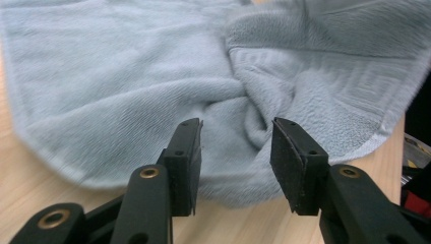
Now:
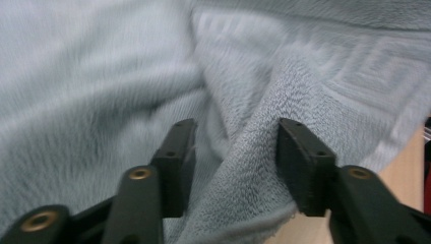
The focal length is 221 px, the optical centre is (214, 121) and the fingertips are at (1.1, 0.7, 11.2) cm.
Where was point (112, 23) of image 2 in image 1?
[171, 44]
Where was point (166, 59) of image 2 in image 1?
[212, 73]
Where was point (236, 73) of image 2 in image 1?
[268, 89]
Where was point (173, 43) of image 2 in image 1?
[216, 63]
